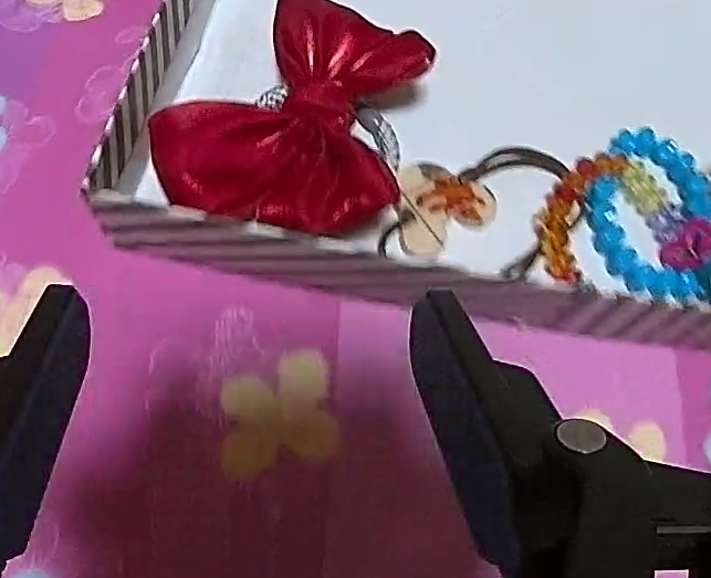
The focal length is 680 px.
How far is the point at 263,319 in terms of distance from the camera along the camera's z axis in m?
0.214

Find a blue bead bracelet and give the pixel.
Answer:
(652, 214)

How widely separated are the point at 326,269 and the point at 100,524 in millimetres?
102

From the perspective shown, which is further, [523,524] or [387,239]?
[387,239]

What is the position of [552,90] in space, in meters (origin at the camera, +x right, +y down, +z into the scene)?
(0.081, -0.076, 0.258)

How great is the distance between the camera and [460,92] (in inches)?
9.99

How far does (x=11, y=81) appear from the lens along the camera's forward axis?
24.5 cm

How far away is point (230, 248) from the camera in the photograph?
0.650ft

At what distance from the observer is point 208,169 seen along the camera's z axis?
0.678 ft

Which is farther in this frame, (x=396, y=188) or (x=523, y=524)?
(x=396, y=188)

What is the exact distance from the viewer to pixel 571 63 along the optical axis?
264 mm

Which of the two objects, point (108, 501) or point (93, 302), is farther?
point (93, 302)

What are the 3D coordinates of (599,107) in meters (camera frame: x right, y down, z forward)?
(0.100, -0.068, 0.256)

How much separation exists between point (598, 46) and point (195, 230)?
192mm

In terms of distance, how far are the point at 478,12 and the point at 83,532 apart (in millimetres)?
249

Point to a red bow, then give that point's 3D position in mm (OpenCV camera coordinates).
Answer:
(294,127), at (-19, -52, 215)

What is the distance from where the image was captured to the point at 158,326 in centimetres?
21.0

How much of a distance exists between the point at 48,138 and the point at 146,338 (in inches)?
3.64

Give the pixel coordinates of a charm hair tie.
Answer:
(450, 198)

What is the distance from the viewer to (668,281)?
0.723 feet
